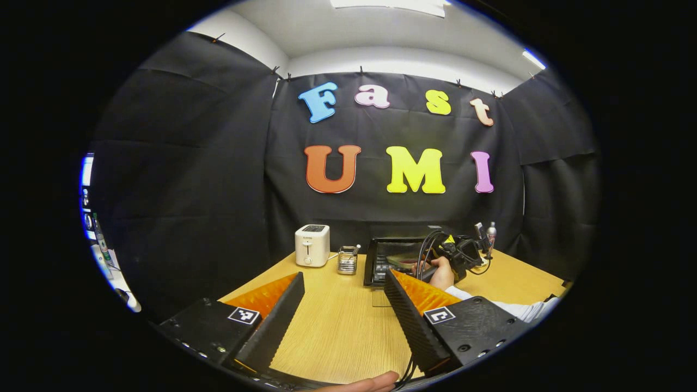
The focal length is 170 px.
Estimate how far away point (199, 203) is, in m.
0.533
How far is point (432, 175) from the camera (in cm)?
84.3
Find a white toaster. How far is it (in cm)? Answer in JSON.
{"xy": [313, 233], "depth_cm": 62.2}
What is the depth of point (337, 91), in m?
0.894
